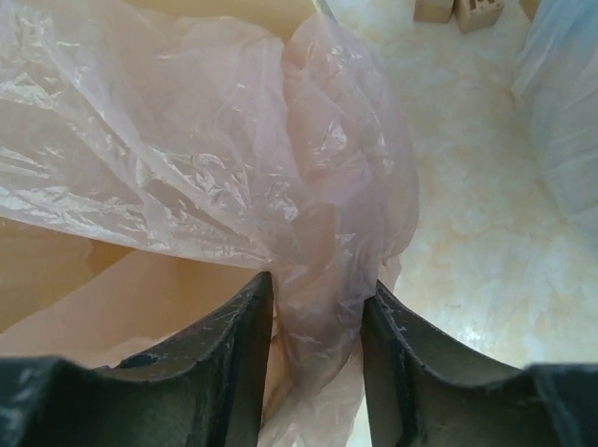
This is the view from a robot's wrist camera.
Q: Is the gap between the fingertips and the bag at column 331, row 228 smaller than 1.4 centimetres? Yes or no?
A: no
